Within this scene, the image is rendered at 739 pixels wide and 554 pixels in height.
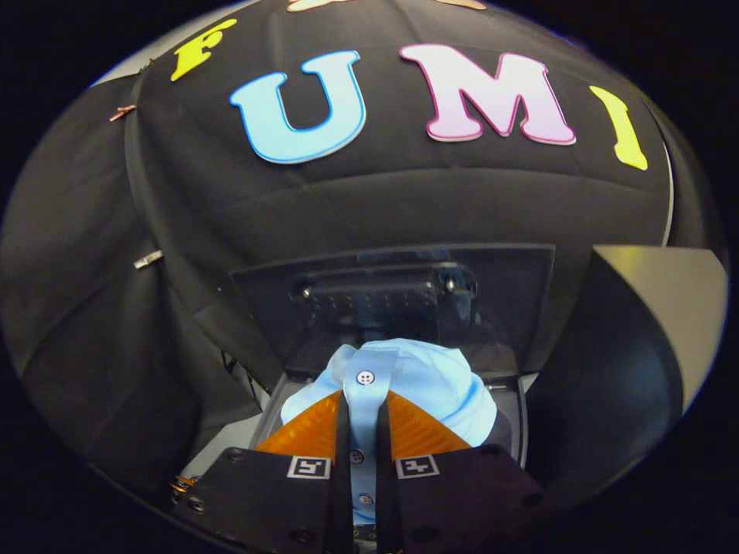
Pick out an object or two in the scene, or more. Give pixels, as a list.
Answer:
- light-blue shirt [405, 378]

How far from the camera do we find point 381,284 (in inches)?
9.07

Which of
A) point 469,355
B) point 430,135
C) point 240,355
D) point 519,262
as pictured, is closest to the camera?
point 519,262

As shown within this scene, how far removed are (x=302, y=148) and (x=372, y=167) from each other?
0.16 m

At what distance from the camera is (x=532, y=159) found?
394 mm

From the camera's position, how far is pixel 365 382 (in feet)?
0.41

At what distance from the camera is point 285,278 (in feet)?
0.85

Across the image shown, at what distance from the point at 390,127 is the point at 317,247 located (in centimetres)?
35.6

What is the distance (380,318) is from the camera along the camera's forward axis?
250mm

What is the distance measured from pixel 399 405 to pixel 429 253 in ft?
0.47

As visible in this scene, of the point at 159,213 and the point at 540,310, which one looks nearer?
the point at 540,310

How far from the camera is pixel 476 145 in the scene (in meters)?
0.41

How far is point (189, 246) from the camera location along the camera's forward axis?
25.96 inches

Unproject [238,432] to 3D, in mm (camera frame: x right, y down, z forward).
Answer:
(-688, 923, 941)

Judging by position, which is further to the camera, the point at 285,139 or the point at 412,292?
the point at 285,139

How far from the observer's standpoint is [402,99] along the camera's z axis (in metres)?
0.38

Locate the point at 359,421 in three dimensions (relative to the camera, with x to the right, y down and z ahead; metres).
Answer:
(-0.005, 0.081, 0.104)

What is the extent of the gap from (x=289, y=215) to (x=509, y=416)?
607 millimetres
